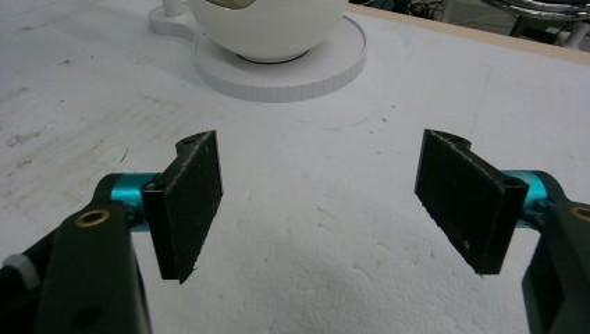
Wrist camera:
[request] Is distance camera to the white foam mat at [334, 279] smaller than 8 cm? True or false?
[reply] False.
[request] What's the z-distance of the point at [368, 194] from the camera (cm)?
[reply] Approx. 18.2 cm.
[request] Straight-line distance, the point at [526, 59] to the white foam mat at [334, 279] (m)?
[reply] Approx. 0.283 m.
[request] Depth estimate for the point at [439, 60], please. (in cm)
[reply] Approx. 28.2 cm.
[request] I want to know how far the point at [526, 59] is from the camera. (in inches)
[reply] Approx. 11.0 in.
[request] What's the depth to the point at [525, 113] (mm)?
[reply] Approx. 228 mm.
